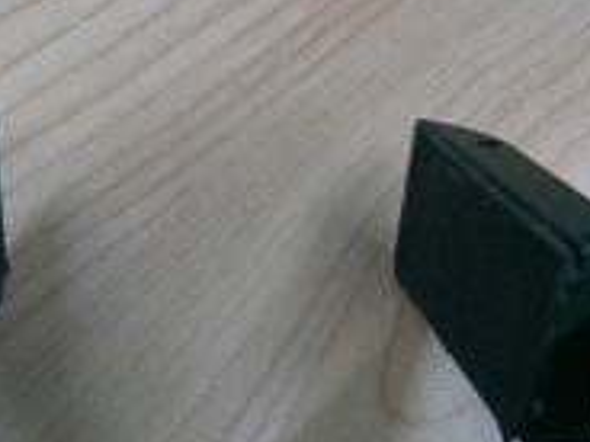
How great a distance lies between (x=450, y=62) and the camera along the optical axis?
0.132 metres

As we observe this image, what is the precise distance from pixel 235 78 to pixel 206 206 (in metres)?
0.025

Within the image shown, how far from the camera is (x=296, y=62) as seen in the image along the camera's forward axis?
0.413ft

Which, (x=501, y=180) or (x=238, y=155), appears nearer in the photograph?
(x=501, y=180)

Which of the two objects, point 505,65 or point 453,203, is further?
point 505,65

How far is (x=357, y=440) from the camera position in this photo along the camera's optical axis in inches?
4.00

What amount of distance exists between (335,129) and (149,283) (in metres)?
0.042

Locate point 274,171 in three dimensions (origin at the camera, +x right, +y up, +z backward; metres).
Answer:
(-0.004, 0.008, -0.116)

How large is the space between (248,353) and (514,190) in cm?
4.5

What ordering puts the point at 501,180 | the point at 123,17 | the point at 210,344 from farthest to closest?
1. the point at 123,17
2. the point at 210,344
3. the point at 501,180

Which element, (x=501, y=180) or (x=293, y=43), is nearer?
(x=501, y=180)

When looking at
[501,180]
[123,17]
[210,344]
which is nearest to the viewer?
[501,180]

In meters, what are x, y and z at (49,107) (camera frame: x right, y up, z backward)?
(-0.042, 0.020, -0.114)

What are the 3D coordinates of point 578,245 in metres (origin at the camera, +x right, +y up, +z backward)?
(0.025, -0.002, -0.069)

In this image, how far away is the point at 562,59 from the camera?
0.136 metres

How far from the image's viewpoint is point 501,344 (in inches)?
3.09

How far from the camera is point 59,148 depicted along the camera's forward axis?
0.111 m

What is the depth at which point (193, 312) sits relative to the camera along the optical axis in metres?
0.105

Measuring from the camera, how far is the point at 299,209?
0.115m

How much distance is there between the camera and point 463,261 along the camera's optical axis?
8.6cm

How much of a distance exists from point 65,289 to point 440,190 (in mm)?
55

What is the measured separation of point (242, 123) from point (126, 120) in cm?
2.0

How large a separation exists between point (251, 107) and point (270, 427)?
0.053 m
